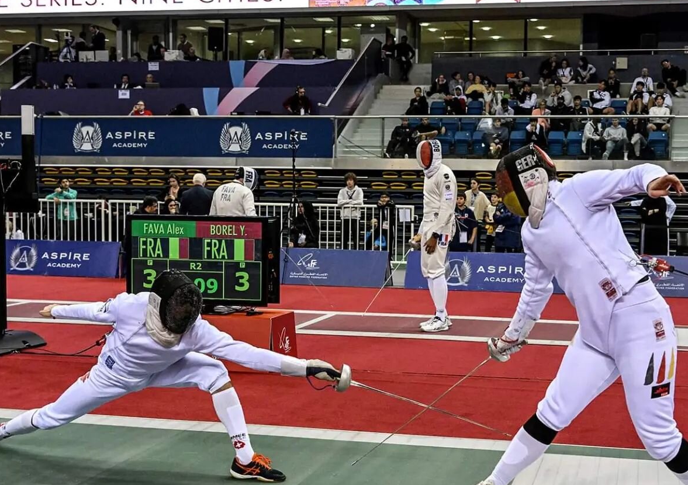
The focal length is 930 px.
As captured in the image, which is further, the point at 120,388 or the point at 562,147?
the point at 562,147

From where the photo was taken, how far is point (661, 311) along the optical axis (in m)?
4.38

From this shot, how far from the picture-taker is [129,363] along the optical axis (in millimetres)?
5373

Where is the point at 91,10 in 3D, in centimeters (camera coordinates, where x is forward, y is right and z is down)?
(2985, -803, -738)

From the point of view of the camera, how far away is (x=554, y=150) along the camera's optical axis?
20131 millimetres

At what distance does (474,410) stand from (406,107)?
19.3 m

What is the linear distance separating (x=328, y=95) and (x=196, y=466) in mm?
19487

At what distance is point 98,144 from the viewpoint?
23.4 meters

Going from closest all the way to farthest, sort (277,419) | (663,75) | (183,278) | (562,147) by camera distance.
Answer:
1. (183,278)
2. (277,419)
3. (562,147)
4. (663,75)

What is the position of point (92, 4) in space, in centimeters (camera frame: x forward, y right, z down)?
(2984, -800, -757)

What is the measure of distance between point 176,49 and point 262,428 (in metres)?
25.4

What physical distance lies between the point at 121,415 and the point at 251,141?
1602 cm

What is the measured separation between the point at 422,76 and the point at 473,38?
330 cm

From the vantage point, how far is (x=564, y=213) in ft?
14.8

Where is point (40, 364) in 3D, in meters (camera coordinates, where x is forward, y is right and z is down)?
(9.00, -2.93, 1.18)

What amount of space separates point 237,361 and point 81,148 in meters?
19.4

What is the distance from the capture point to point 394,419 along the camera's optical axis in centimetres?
684

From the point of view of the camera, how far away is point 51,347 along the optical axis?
9945mm

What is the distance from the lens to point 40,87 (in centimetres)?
2742

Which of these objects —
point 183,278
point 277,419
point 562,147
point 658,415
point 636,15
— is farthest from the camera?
point 636,15

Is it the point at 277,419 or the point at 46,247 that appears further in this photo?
the point at 46,247

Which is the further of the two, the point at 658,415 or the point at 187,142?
the point at 187,142

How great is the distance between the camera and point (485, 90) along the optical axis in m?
24.1
